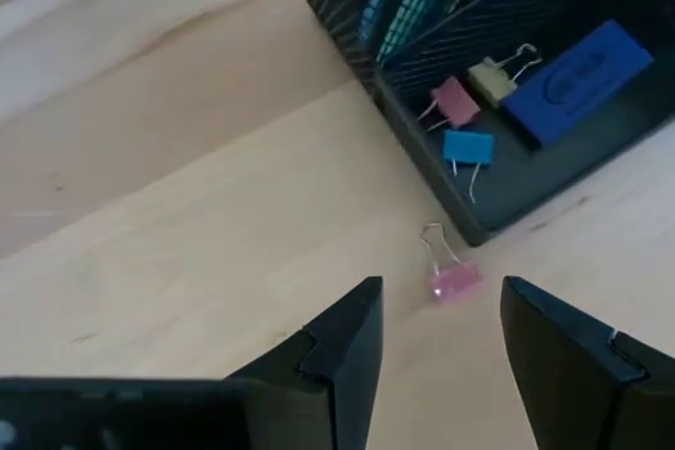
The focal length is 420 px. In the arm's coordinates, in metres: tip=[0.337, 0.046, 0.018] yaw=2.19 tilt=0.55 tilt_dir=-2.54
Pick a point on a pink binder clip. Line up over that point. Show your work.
Pink binder clip: pixel (453, 282)
Where the gripper would land: (423, 297)
Gap right in the image ≈ 0.010 m
Gap up in the image ≈ 0.005 m
Image right, in the arm's axes = (cos(yaw), sin(yaw)) = (cos(2.19), sin(2.19)) = (-0.580, 0.814)
Image up, in the arm's axes = (-sin(yaw), cos(yaw)) = (-0.814, -0.580)
Move = gap right · image right + gap up · image up = 0.010 · (-0.580, 0.814) + 0.005 · (-0.814, -0.580) = (-0.010, 0.005) m
Goal = tip + move = (0.337, 0.046) + (-0.010, 0.005) = (0.327, 0.051) m
Distance to move = √((-0.010)² + 0.005²) = 0.011 m
Lined up already (within 0.02 m)? 0.011 < 0.02, so yes
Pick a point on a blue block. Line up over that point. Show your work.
Blue block: pixel (576, 76)
Where the gripper would land: (423, 297)
Gap right in the image ≈ 0.051 m
Gap up in the image ≈ 0.072 m
Image right, in the arm's axes = (cos(yaw), sin(yaw)) = (cos(2.19), sin(2.19)) = (-0.580, 0.814)
Image up, in the arm's axes = (-sin(yaw), cos(yaw)) = (-0.814, -0.580)
Move = gap right · image right + gap up · image up = 0.051 · (-0.580, 0.814) + 0.072 · (-0.814, -0.580) = (-0.088, 0.000) m
Goal = tip + move = (0.337, 0.046) + (-0.088, 0.000) = (0.249, 0.046) m
Distance to move = √((-0.088)² + 0.000²) = 0.088 m
Lined up already (within 0.02 m)? 0.088 ≥ 0.02, so no
